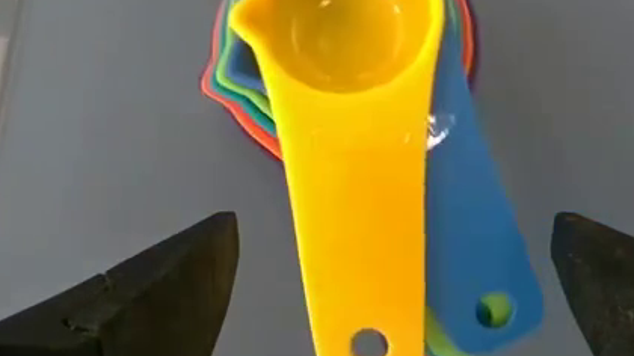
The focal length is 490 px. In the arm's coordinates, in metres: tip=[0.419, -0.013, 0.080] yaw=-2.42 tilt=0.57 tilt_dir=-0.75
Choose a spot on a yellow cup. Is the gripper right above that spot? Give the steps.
Yellow cup: at (337, 15)
Where the gripper would land: (397, 236)
Gap right in the picture ≈ -0.015 m
Gap up in the picture ≈ 0.060 m
Picture right, in the arm's axes = (cos(yaw), sin(yaw)) = (cos(-2.42), sin(-2.42)) = (-0.751, -0.661)
Picture up, in the arm's axes = (-sin(yaw), cos(yaw)) = (0.661, -0.751)
Move = gap right · picture right + gap up · picture up = -0.015 · (-0.751, -0.661) + 0.060 · (0.661, -0.751) = (0.051, -0.035) m
New position = tip + move = (0.419, -0.013) + (0.051, -0.035) = (0.470, -0.048) m
Length of the move = √(0.051² + (-0.035)²) = 0.062 m
Lined up (within 0.02 m)? 0.062 ≥ 0.02, so no
